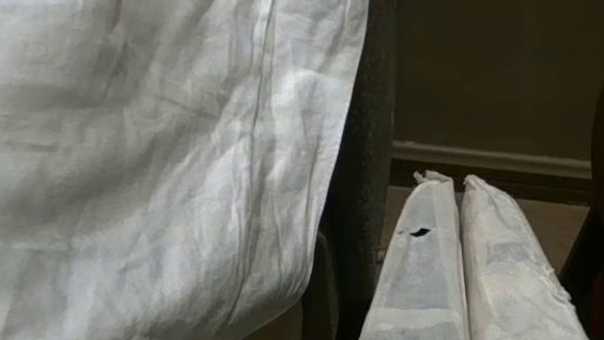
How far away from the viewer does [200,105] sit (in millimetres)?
245

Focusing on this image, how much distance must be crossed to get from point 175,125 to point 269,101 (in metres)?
0.049

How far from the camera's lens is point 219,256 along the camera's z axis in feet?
0.739

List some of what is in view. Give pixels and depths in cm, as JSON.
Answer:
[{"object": "white bedsheet", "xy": [26, 163], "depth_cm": 18.4}]

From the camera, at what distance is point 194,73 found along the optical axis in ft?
0.808

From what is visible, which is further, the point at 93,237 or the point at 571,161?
the point at 571,161

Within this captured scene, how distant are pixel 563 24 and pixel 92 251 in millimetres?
632

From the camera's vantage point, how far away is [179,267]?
21.3cm

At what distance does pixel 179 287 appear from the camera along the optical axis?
0.210 meters

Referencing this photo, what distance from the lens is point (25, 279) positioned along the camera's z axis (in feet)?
0.581

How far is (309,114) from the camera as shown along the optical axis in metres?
0.278

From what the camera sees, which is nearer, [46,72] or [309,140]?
[46,72]

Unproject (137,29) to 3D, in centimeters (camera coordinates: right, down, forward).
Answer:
(-4.9, -4.2, 22.6)

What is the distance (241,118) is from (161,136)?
39 mm

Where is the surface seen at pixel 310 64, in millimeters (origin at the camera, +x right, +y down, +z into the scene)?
(5, -41, 281)

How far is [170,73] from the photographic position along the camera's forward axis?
237 mm

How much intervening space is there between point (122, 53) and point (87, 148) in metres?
0.033

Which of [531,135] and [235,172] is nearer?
[235,172]
